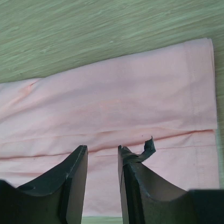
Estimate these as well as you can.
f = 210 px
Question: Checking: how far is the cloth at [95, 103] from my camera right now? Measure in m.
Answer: 0.298 m

